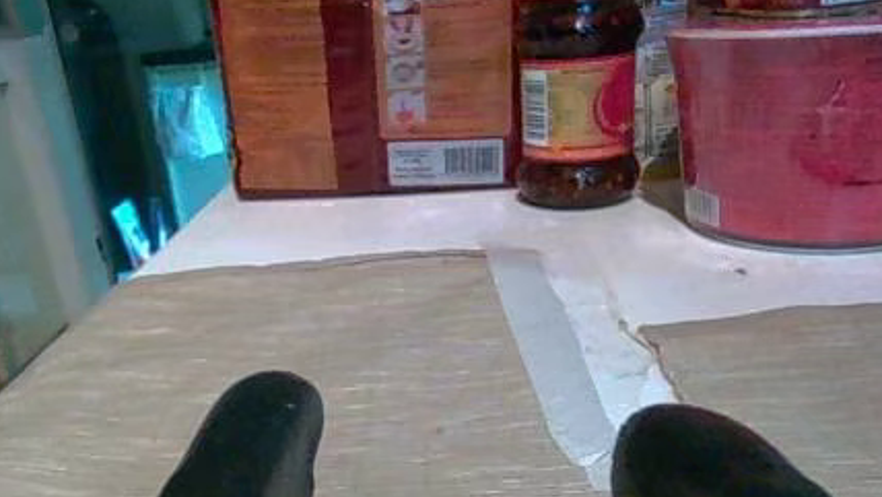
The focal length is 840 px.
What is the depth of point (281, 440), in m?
0.09
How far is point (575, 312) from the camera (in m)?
0.29
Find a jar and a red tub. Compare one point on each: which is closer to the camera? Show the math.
Jar: pixel (580, 19), depth ~ 38.1 cm
Red tub: pixel (827, 128), depth ~ 30.3 cm
Comparison: 30.3 < 38.1
Closer to the camera: red tub
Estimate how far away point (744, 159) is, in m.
0.33
